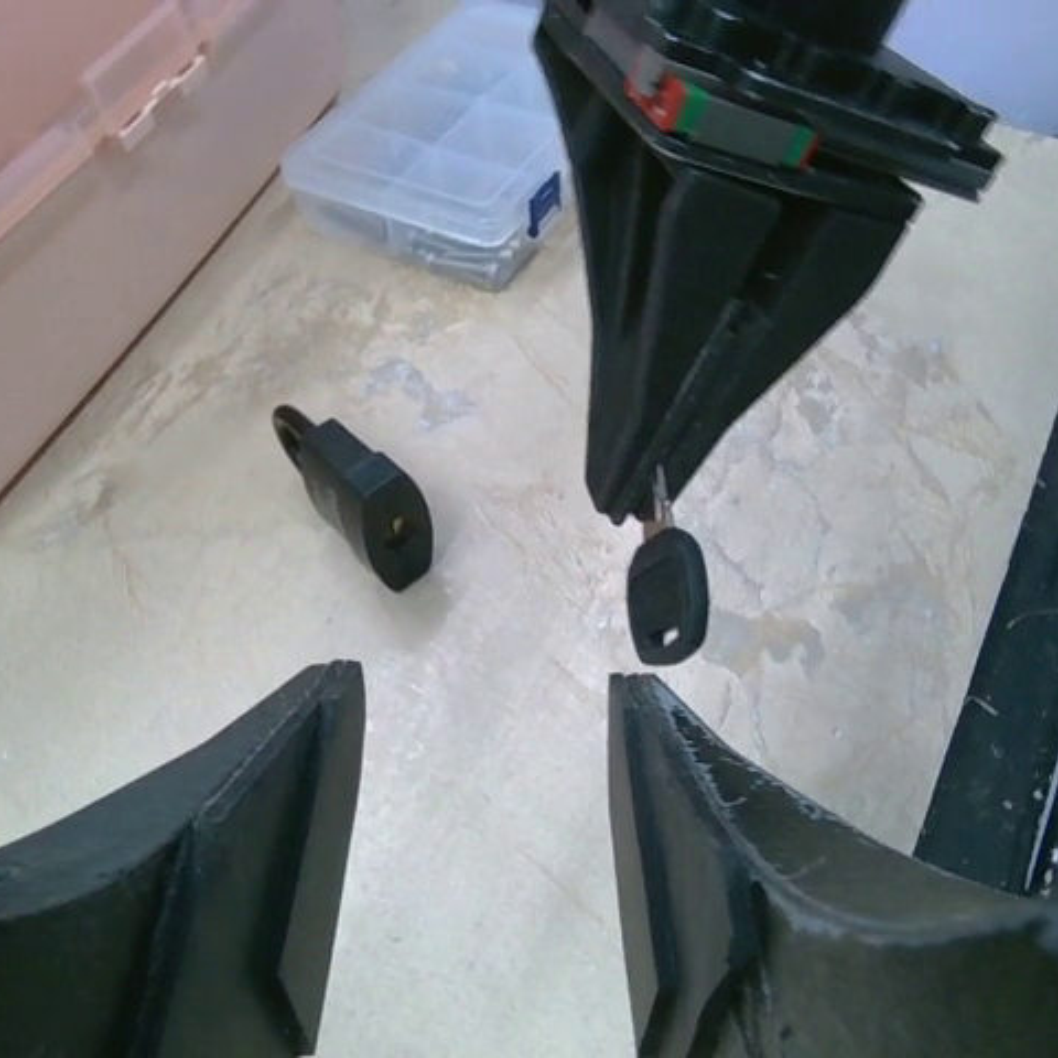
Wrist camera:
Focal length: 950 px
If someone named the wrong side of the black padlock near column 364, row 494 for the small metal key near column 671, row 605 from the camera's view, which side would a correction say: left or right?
right
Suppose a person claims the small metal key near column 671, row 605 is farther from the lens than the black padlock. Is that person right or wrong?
wrong
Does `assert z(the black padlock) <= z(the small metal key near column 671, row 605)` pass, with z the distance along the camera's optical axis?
no
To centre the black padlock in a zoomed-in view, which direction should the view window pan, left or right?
left
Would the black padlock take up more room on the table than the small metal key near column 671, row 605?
yes
